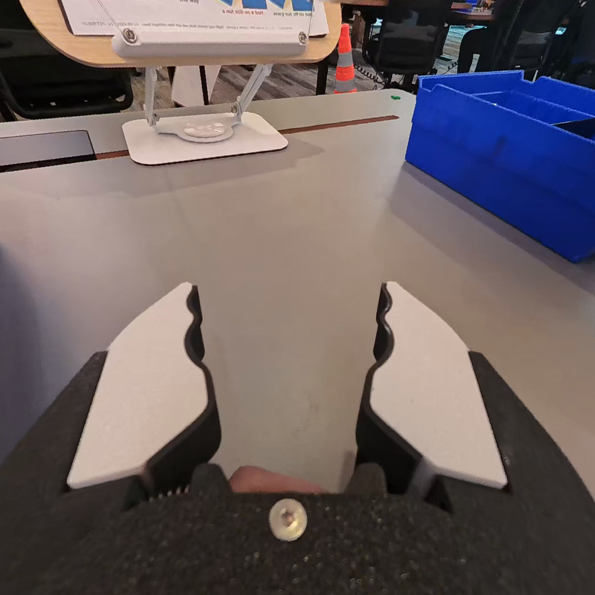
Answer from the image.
Can you tell how far the spot at (222, 172) is from the camera?
=> 16.0 inches
Is the spot at (250, 128) less than 8 inches away from where the picture was taken?
=> no
Which one is closer up, the spot at (131, 459) or the spot at (246, 413)?
=> the spot at (131, 459)
is the spot at (113, 347) behind the spot at (218, 268) depth-wise
=> no
What is the depth value of the spot at (139, 409)?
=> 2.8 inches
